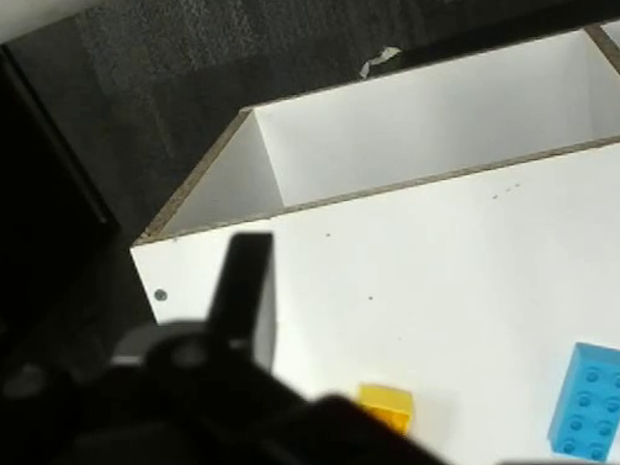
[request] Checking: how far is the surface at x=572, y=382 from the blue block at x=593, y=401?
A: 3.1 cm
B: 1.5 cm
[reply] B
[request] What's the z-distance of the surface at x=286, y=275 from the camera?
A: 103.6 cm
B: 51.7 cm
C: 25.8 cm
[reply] B
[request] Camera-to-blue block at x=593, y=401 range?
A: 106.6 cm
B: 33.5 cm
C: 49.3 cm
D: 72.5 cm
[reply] C
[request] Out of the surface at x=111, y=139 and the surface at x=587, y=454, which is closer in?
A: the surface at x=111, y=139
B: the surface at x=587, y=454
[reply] B
